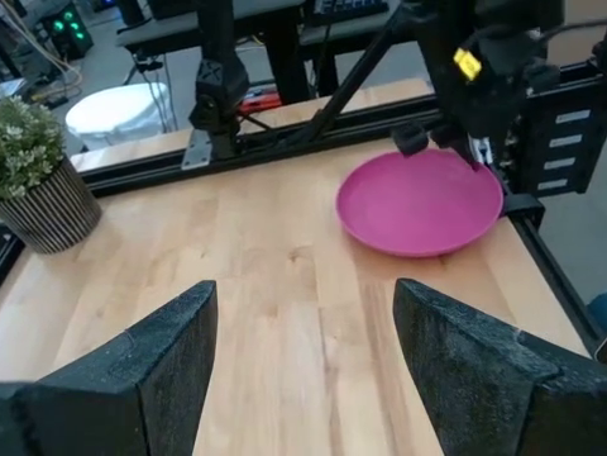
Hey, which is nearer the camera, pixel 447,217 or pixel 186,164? Pixel 447,217 is the nearer one.
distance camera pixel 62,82 3.952 m from the camera.
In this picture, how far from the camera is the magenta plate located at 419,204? I'd estimate 0.551 m.
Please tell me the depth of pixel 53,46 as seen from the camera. Estimated at 4.125 m.
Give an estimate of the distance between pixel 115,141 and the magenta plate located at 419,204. That's roughly 1.341 m.
